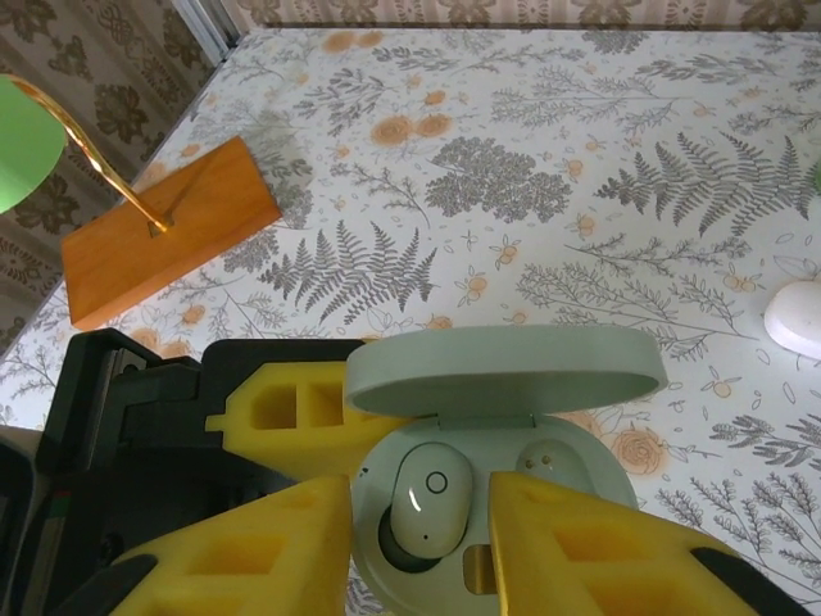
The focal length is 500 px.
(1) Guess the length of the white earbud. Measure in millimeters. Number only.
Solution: 21
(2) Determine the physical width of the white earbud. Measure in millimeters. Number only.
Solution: 15
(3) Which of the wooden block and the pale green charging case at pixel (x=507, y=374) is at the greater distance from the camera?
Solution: wooden block
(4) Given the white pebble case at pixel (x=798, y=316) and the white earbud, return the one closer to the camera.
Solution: white earbud
